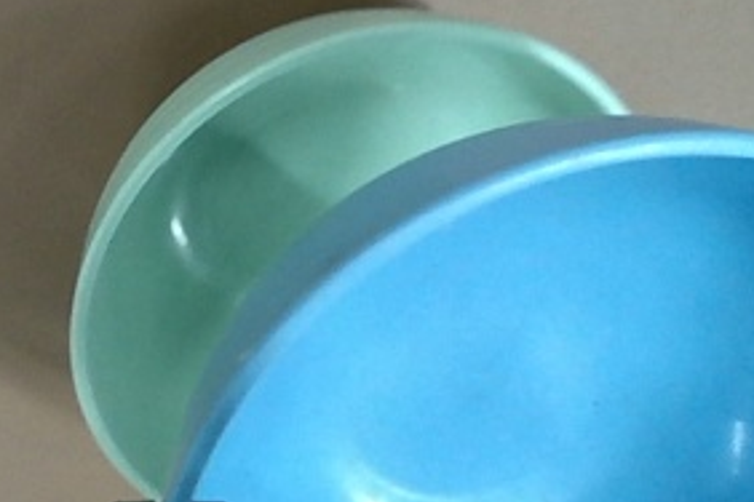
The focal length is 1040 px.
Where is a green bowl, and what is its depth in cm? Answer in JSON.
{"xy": [327, 100], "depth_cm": 24.4}
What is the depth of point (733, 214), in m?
0.152
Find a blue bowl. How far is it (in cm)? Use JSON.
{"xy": [637, 412], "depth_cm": 17.5}
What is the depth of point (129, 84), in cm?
24.8
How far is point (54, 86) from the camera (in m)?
0.244
